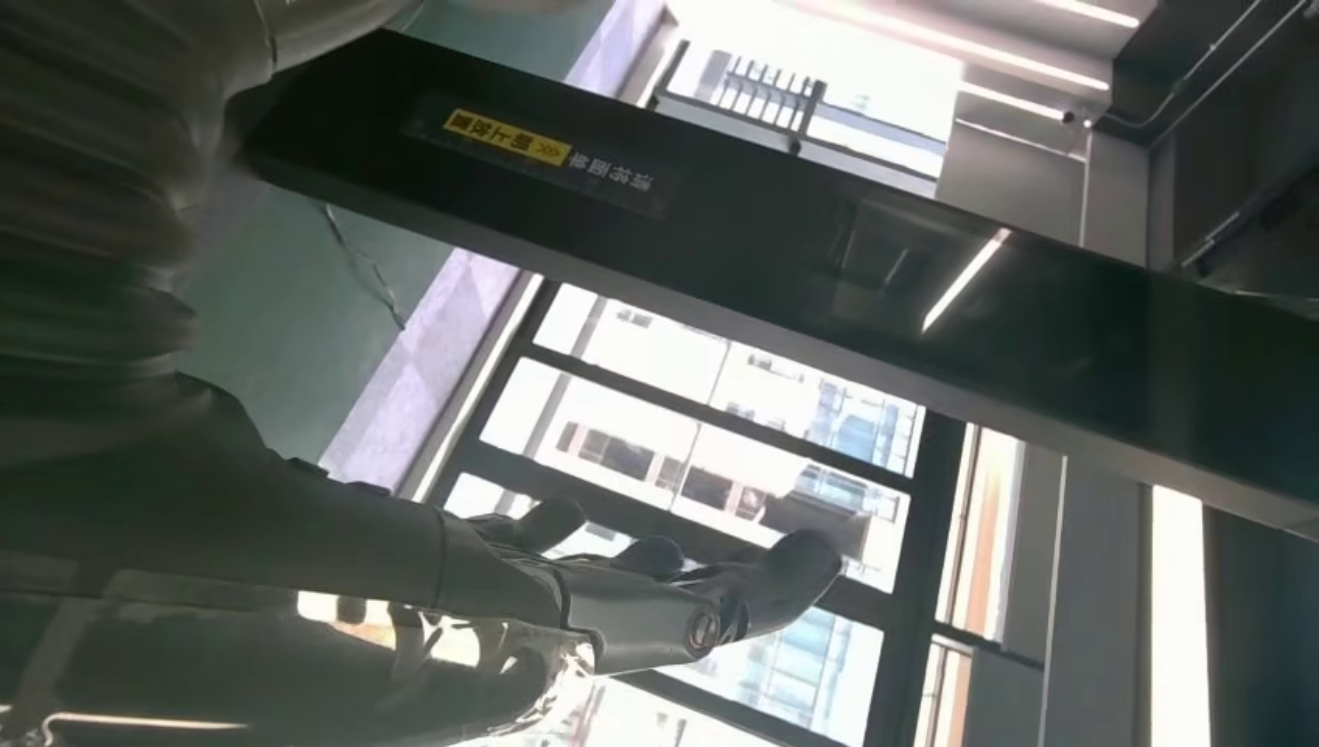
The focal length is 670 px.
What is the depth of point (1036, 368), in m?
0.43
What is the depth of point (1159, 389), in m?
0.43
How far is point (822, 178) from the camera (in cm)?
48.2
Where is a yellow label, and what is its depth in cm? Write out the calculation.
Location: (478, 128)
Endpoints: (450, 118), (565, 156)
Apparent size = √((565 − 450)² + (156 − 118)²) = 121 px
Physical size ≈ 9.2 cm
Distance from the camera = focal length × physical size / apparent size = 670 × 9.2 / 121 = 50.9 cm
